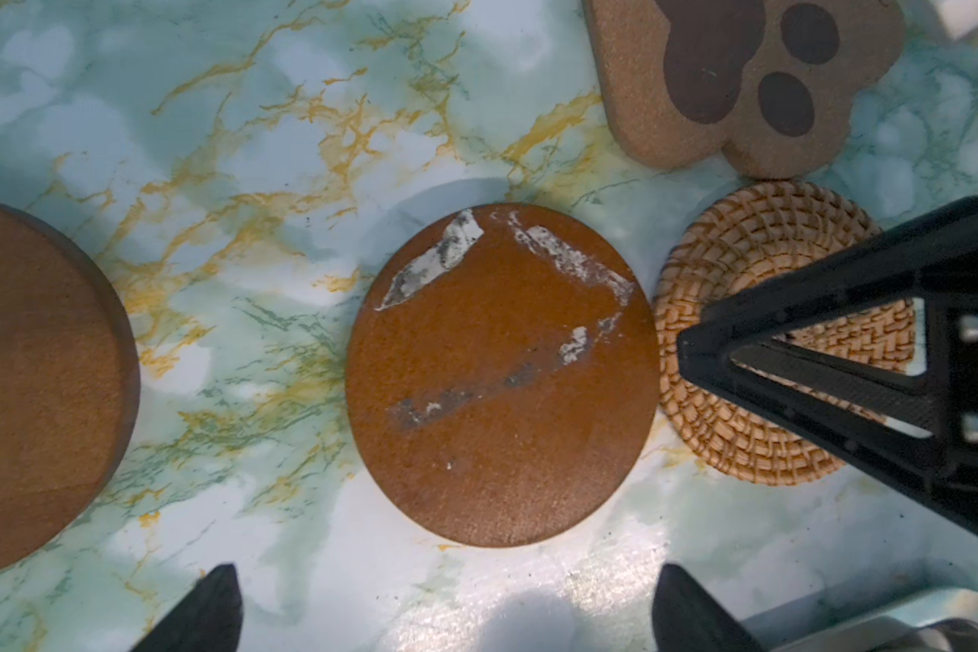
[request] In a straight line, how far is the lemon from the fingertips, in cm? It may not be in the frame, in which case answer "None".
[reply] None
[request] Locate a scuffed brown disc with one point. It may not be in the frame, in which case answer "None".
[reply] (501, 380)
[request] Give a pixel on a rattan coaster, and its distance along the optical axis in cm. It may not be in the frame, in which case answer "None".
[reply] (771, 238), 18.6 cm
